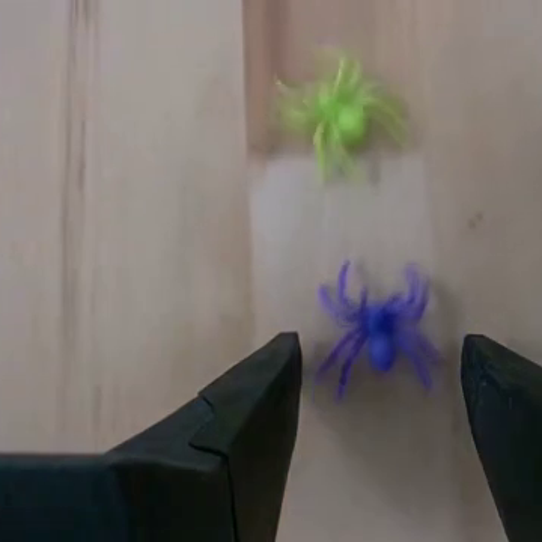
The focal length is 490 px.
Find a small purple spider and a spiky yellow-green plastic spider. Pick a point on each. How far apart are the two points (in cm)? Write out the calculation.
Small purple spider: pixel (380, 324), depth ≈ 11.6 cm
Spiky yellow-green plastic spider: pixel (333, 110), depth ≈ 12.3 cm
Gap in the image plane ≈ 5.5 cm
Depth gap = 12.3 - 11.6 = 0.7 cm
Distance = √(gap in the image plane² + depth gap²) = √(5.5² + 0.7²) = 5.5 cm
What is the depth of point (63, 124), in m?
0.120
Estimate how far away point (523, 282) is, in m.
0.120
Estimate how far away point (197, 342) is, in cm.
11.4
